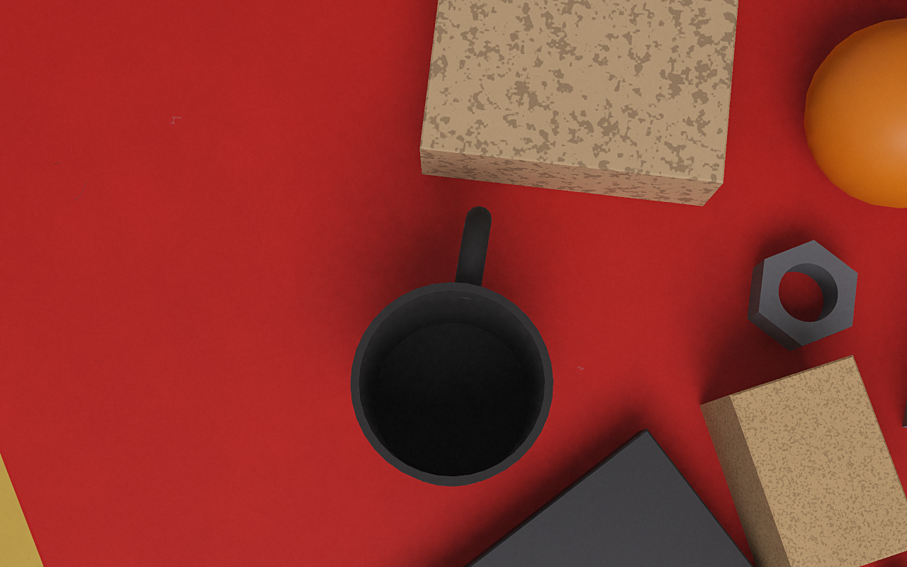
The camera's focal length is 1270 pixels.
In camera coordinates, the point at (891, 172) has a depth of 49.1 cm.
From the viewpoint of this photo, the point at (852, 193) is 51.4 cm away.
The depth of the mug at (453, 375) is 52.9 cm.
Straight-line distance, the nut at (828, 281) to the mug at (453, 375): 16.1 cm.
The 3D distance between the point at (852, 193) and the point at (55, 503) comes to 35.0 cm.
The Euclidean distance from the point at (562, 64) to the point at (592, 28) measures 2.0 cm.
